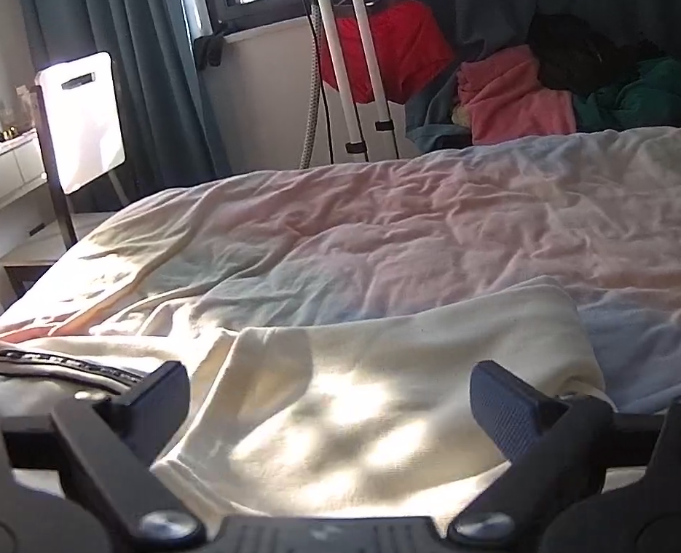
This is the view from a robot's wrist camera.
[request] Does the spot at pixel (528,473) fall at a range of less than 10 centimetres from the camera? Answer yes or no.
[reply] yes
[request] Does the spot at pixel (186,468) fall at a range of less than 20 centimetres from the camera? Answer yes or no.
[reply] no
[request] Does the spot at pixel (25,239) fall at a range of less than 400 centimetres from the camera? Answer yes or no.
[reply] yes
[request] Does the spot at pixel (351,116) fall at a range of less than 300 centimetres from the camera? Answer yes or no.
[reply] yes
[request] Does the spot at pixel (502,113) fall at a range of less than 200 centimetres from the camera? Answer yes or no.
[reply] yes
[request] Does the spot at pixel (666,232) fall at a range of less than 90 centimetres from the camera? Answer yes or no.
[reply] yes
